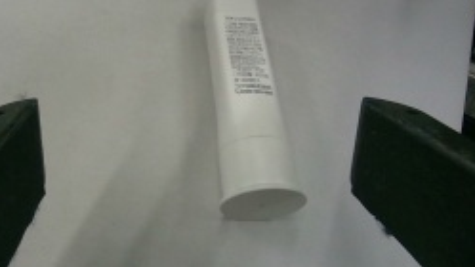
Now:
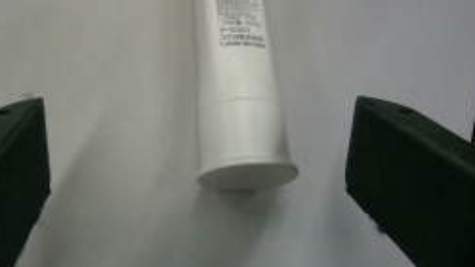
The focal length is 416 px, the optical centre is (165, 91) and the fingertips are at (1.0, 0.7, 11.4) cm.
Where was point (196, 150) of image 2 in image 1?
[218, 183]
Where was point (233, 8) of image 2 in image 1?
[244, 62]
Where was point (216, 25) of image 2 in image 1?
[231, 76]
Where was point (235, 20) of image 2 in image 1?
[247, 72]
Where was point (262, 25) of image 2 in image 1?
[269, 76]
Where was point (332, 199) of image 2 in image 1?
[338, 225]
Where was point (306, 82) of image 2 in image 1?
[308, 126]
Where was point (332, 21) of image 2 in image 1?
[328, 74]
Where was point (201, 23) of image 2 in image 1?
[217, 75]
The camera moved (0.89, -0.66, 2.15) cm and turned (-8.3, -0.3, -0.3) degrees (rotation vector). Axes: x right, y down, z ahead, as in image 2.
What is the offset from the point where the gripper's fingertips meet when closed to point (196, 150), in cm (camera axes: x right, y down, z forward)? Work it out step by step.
In image 1: (218, 183)
Lens distortion: small
With the camera's turn undone = (218, 183) rotated by (8.3, 0.3, 0.3) degrees = (219, 122)
Disparity in y = 122 - 150 = -28 px
Pixels from centre = 122 - 91 = 31 px
Depth = (focal length * move down - pixels from centre * move ahead) / disparity = (416 * (-0.66) - 31 * 2.15) / (-28) = (-274.56 - 66.65) / (-28) = -341.21 / (-28) = 12.2 cm
Right of the camera = (x - centre x) * depth / focal length = (196 - 165) * 12.2 / 416 = 0.9 cm
Down from the camera = (y - centre y) * depth / focal length = (150 - 91) * 12.2 / 416 = 1.7 cm
From the fingertips = (right, down, depth) - fingertips = (0.9, 1.7, 12.2) - (1.0, 0.7, 11.4) = (-0.1, 1.0, 0.8) cm
Would the fingertips close on that exact spot? maybe
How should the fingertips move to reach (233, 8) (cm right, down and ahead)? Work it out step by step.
In image 1: (244, 62)
Lens distortion: small
With the camera's turn undone = (244, 62) rotated by (8.3, 0.3, 0.3) degrees = (248, 1)
Disparity in x = 248 - 233 = 15 px
Pixels from centre = 248 - 165 = 83 px
Depth = (focal length * move right - pixels from centre * move ahead) / disparity = (416 * 0.89 - 83 * 2.15) / 15 = (370.24 - 178.45) / 15 = 191.79 / 15 = 12.8 cm
Right of the camera = (x - centre x) * depth / focal length = (233 - 165) * 12.8 / 416 = 2.1 cm
Down from the camera = (y - centre y) * depth / focal length = (8 - 91) * 12.8 / 416 = -2.6 cm
From the fingertips = (right, down, depth) - fingertips = (2.1, -2.6, 12.8) - (1.0, 0.7, 11.4) = (1.1, -3.3, 1.4) cm
Would the fingertips close on that exact spot? no
